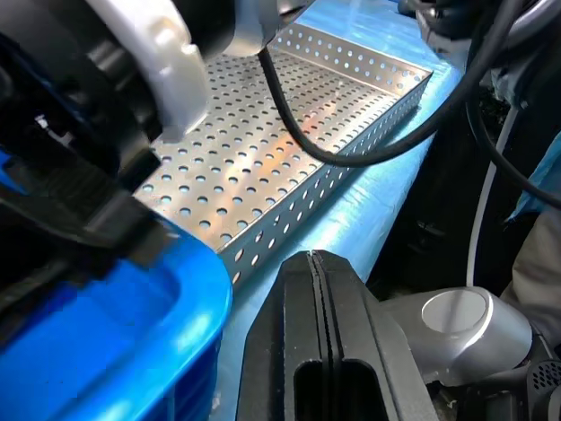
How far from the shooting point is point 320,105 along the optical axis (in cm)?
37.8

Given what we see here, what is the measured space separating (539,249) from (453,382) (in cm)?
53.3

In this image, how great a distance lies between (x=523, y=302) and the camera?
0.723 meters

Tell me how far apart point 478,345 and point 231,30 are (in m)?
0.302

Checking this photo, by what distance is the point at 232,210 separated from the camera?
23.2 centimetres

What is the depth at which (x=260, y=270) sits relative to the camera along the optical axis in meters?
0.235

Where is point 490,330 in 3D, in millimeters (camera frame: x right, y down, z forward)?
(175, 101, 294)

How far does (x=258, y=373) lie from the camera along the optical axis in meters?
0.062

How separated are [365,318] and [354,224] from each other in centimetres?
20.3

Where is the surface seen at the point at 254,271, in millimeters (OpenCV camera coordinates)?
(-17, 40, 230)

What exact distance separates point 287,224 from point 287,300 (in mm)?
166

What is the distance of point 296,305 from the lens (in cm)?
7.3

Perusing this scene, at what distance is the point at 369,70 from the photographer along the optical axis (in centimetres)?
43.7

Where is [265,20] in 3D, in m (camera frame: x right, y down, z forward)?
(-0.005, -0.065, 0.120)

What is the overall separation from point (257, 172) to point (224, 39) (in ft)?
0.497

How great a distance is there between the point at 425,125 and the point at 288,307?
9.5 cm

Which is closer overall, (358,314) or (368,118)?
(358,314)

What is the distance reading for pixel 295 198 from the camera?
0.228 m

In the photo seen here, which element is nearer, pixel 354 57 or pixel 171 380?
pixel 171 380

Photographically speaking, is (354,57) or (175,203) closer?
(175,203)

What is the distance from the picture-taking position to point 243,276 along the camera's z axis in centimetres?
22.0

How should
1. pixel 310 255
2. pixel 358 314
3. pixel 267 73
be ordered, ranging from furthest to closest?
pixel 267 73 → pixel 310 255 → pixel 358 314

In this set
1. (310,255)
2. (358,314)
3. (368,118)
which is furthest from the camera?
(368,118)
